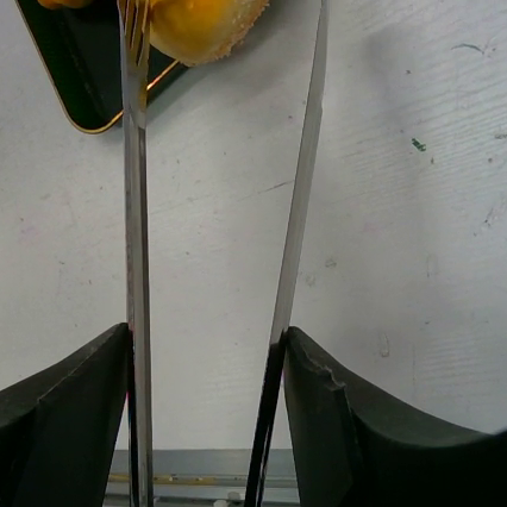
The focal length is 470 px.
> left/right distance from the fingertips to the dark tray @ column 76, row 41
Looks like 10.0 cm left.
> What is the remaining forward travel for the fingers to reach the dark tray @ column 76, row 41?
Estimated 25.5 cm.
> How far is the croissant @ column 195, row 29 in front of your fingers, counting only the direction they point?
Roughly 13.2 cm ahead of the tips.
